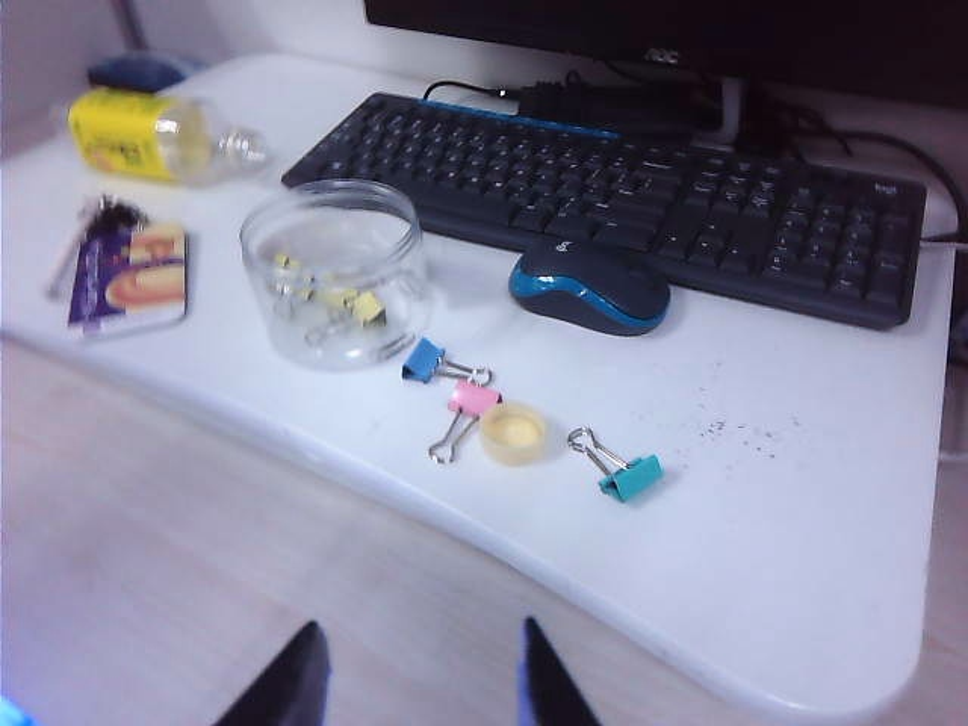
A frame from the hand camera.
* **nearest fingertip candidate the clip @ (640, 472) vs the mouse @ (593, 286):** clip
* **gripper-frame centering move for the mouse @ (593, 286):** right 6.1 cm; down 8.8 cm
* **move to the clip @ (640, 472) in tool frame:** right 7.3 cm; down 12.6 cm; forward 18.0 cm
